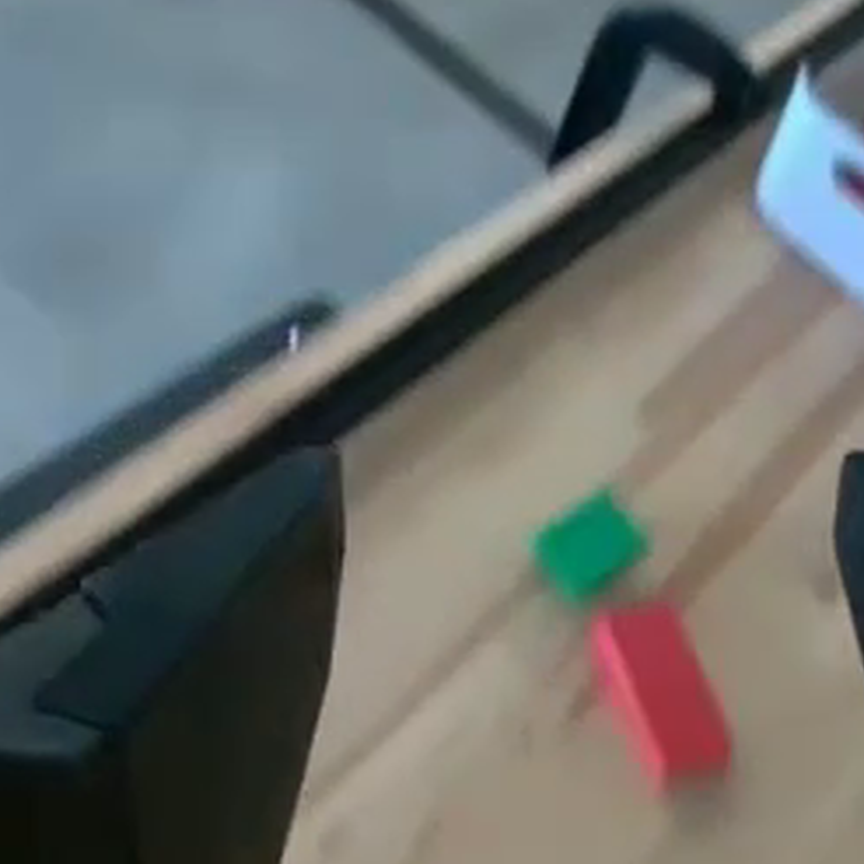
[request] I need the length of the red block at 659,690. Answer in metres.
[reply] Estimated 0.062 metres.
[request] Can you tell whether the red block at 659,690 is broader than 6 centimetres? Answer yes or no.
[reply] no
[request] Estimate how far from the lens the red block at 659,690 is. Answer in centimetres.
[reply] Estimated at 40.8 centimetres.
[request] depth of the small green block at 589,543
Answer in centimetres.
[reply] Maybe 43.1 centimetres.
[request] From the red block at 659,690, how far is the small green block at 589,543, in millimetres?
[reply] Around 59 millimetres.
